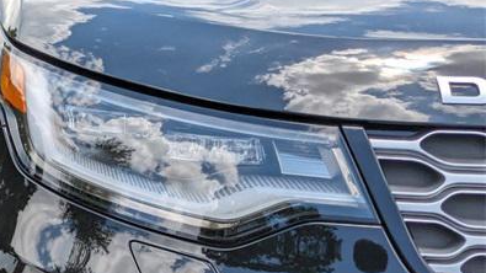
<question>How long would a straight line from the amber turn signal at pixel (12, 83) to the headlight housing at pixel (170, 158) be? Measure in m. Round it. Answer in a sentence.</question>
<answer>The actual distance between the amber turn signal at pixel (12, 83) and the headlight housing at pixel (170, 158) is close to 0.3 metres.</answer>
